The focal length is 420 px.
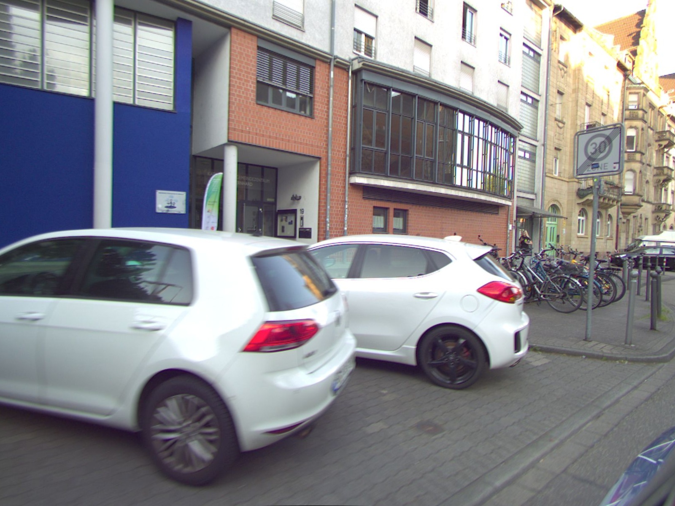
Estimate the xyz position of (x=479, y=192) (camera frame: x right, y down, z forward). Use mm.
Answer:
(6713, -2738, 20162)

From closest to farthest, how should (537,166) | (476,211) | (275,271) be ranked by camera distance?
(275,271) → (476,211) → (537,166)

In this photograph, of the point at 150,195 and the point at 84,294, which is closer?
the point at 84,294

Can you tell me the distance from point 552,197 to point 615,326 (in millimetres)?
23247

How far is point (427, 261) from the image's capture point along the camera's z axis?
175 inches

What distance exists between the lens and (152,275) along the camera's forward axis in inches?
103

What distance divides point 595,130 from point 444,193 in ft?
43.9

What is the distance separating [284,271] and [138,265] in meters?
1.00

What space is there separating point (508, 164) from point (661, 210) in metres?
33.0

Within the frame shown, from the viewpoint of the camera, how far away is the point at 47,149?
33.1 ft

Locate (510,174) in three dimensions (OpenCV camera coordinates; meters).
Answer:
(9.26, -4.07, 22.97)

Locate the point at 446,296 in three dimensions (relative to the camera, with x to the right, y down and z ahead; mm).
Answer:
(1087, 416, 4275)

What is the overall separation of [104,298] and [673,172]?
5597 cm

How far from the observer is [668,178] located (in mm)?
46464

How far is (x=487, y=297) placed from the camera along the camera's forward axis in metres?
4.19

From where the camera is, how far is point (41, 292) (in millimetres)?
2731

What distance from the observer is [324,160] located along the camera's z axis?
14909mm

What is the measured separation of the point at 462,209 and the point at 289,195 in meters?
9.24

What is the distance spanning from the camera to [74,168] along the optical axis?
34.2 feet

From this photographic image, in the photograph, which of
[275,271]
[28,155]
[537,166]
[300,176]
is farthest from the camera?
[537,166]

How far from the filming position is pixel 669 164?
44259 mm

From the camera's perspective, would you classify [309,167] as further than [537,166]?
No

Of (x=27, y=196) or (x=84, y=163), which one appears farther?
(x=84, y=163)
